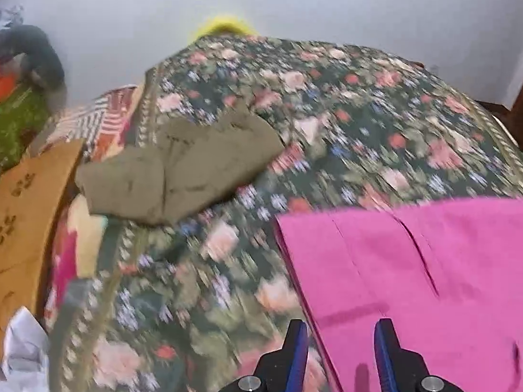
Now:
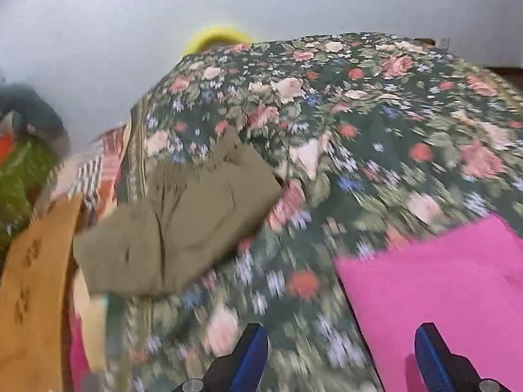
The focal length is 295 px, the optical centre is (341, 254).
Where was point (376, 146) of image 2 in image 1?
[363, 131]
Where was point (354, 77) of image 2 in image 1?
[350, 81]
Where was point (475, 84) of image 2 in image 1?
[451, 102]
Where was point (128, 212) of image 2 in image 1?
[135, 154]
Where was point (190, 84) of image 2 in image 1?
[208, 60]
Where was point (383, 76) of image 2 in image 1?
[375, 84]
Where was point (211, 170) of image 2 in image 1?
[219, 131]
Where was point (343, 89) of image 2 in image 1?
[339, 89]
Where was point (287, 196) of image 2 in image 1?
[288, 152]
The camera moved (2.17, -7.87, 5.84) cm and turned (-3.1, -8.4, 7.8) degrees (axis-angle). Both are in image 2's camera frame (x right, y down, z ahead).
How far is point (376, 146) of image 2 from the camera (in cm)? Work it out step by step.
Match in image 1: (363, 131)
Lens distortion: too large to triangulate
Depth: about 30.9 cm
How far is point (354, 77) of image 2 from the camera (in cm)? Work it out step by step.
Match in image 1: (350, 81)
Lens distortion: too large to triangulate
Depth: about 45.5 cm
